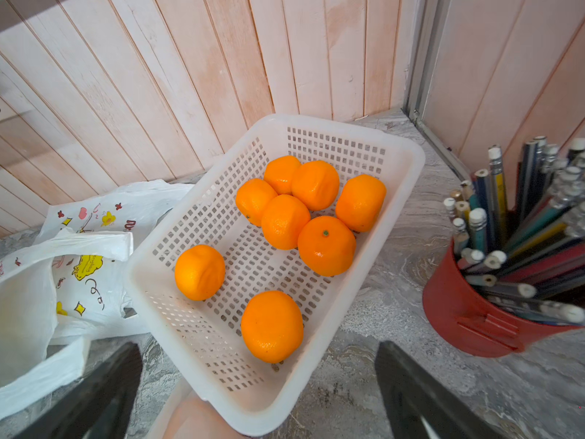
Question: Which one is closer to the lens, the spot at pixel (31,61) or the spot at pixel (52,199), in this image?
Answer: Looks like the spot at pixel (31,61).

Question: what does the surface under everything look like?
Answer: it's a grey surface with a marbled, stone-like pattern.

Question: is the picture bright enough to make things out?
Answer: yes, it's well lit and the main objects are easy to see.

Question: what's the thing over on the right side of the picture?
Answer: it's a red container packed with pencils or pens.

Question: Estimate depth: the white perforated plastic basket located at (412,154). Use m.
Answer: The depth is 0.317 metres.

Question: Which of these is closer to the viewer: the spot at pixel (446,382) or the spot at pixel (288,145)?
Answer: That's the spot at pixel (446,382).

